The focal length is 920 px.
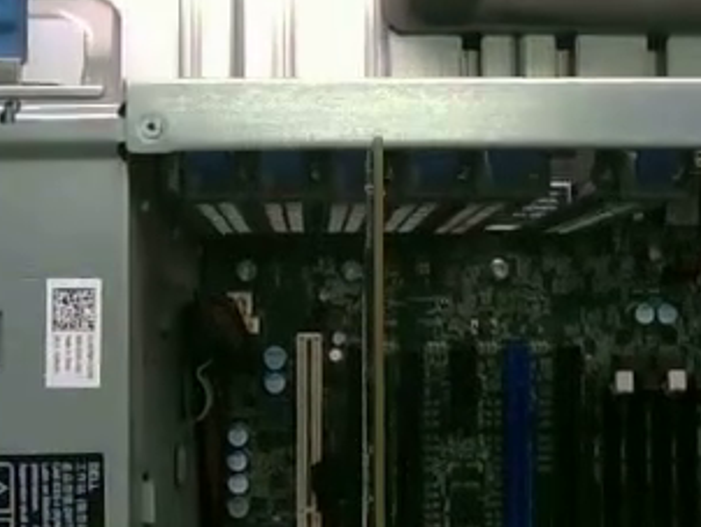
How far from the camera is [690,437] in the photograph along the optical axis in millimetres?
362

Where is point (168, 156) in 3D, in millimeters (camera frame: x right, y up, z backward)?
(-50, 29, -249)

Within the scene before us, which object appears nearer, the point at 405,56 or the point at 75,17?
the point at 75,17

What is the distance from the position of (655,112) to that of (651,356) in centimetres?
17.1

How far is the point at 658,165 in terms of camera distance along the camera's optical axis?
25.4 centimetres

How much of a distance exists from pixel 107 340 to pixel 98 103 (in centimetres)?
5.6

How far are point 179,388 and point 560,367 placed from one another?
151 millimetres

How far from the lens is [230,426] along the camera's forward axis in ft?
1.161

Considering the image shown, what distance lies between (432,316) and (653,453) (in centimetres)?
10.3

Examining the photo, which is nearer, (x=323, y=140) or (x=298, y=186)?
(x=323, y=140)

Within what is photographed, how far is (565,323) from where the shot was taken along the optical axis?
366 mm

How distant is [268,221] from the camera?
0.318 m

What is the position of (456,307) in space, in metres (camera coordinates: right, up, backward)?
(0.042, -0.018, -0.365)

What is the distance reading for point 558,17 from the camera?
391mm

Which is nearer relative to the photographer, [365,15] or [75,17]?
[75,17]

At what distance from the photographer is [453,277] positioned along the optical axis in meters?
0.366

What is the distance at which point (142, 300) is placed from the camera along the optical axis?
231mm
